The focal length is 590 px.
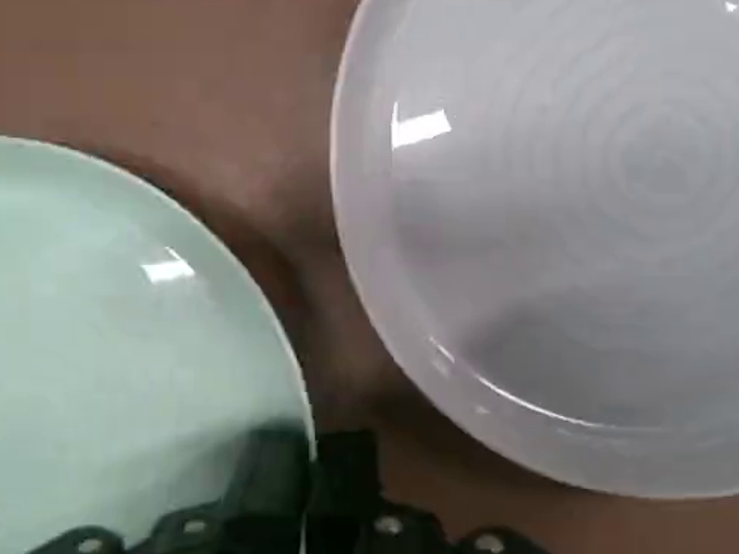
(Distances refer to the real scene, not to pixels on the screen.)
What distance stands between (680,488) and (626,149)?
0.095 m

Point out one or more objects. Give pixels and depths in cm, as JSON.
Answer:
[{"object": "white plate", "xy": [603, 194], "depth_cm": 16.8}, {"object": "mint plate", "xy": [44, 362], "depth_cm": 16.8}]

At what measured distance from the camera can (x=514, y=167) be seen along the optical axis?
167 mm

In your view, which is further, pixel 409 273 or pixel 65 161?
pixel 409 273

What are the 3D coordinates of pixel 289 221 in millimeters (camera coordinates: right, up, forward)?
(-23, 16, 170)

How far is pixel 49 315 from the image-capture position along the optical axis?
16.5cm

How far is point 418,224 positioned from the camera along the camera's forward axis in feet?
0.550

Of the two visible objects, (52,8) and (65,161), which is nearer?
(65,161)

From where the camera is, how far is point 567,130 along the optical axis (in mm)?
166

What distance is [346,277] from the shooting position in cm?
17.2

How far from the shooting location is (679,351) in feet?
0.569

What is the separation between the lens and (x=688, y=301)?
17.2 cm

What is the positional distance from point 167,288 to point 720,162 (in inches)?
6.27

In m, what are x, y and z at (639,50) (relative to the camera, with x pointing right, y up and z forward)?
(0.075, 0.063, 0.163)

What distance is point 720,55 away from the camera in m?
0.163

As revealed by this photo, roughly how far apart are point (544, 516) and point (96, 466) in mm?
137

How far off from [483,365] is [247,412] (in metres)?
0.069
